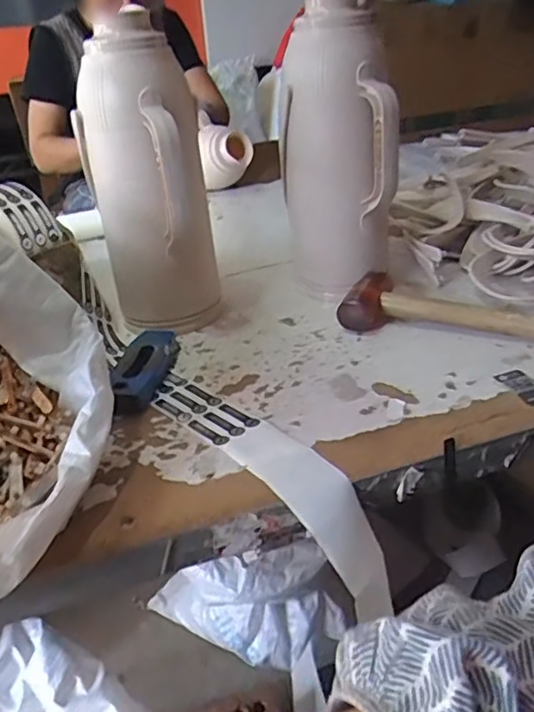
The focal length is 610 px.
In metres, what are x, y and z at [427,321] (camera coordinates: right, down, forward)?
(0.193, -0.042, 0.731)

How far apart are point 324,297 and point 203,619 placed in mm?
669

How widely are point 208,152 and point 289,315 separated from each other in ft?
2.190

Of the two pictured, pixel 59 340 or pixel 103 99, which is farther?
pixel 103 99

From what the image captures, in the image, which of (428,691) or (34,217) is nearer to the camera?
(428,691)

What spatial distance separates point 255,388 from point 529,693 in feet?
1.327

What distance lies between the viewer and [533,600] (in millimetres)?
316

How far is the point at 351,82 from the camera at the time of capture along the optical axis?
2.319 ft

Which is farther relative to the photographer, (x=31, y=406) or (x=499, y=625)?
(x=31, y=406)

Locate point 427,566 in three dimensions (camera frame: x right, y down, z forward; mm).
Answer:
(326, 427, 1242)

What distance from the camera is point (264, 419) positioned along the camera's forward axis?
594 mm

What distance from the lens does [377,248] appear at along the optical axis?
2.844ft

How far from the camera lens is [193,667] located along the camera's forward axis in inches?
44.61

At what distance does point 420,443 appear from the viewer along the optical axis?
0.552 meters

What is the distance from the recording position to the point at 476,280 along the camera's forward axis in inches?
32.55

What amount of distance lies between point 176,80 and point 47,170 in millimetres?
1060

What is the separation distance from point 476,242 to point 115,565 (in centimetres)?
68.7

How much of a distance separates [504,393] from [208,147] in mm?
932

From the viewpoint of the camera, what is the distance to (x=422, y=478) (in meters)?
0.551

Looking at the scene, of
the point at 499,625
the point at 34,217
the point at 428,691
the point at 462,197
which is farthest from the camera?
the point at 462,197

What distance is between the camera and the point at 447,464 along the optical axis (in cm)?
55.4

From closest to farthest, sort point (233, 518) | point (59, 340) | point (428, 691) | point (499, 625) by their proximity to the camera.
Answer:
point (428, 691) < point (499, 625) < point (233, 518) < point (59, 340)

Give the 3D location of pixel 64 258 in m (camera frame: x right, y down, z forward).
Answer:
(-0.250, -0.120, 0.745)
